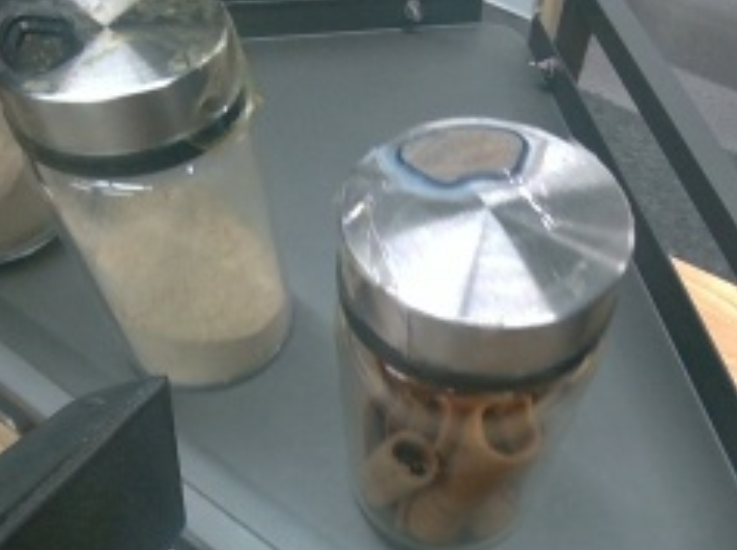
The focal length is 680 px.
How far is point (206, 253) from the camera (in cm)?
17.4
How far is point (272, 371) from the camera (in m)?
0.220
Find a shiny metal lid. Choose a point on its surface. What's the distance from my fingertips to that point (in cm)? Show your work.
Where the fingertips would meet: pixel (487, 406), depth ≈ 11.2 cm
Shiny metal lid: pixel (483, 206), depth ≈ 12.1 cm
Ahead = object depth − fingertip depth = 12.1 − 11.2 = 0.9 cm
Right of the fingertips ≈ 0.0 cm
Down from the fingertips ≈ -3.5 cm
Straight-line distance = √(ahead² + right² + down²) = √(0.9² + 0.0² + (-3.5)²) = 3.6 cm
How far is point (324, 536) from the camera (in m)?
0.192
